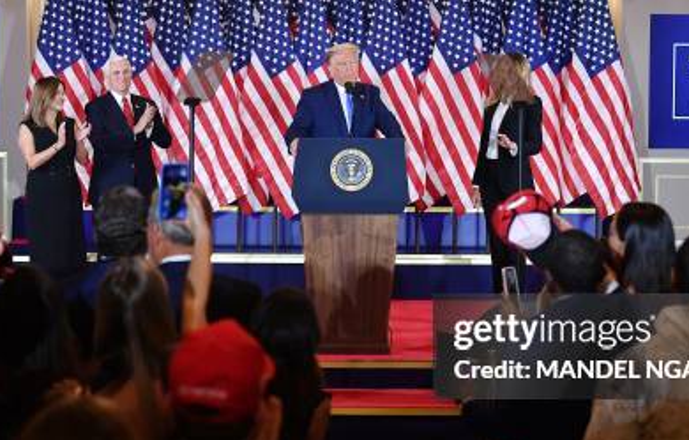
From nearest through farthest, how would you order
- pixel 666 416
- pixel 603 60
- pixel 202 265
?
pixel 666 416 < pixel 202 265 < pixel 603 60

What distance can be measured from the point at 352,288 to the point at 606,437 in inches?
167

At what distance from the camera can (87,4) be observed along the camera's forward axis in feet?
38.4

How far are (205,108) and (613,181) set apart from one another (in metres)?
3.01

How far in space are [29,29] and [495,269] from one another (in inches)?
176

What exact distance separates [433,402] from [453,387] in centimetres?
124

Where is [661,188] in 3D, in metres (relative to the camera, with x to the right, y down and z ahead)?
(2.39, -0.24, 11.90)

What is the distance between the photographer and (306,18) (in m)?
11.6

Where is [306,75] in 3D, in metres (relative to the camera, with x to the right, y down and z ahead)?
(-0.28, -1.08, 11.70)

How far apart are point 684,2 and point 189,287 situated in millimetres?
8274

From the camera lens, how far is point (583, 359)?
4.20 metres

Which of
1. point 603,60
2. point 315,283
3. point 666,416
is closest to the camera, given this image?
point 666,416

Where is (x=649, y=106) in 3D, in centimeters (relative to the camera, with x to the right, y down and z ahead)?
(231, -86, 1193)

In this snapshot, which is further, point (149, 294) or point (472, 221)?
point (472, 221)

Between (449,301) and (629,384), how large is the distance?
21.5ft

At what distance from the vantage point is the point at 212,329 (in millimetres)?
2976

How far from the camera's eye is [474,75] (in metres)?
11.5

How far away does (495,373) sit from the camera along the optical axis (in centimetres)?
484

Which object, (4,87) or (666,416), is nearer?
(666,416)

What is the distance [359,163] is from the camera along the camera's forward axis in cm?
768

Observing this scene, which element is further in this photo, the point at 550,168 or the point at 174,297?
the point at 550,168

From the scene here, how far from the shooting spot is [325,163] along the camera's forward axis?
7709mm

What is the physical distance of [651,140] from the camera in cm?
1193
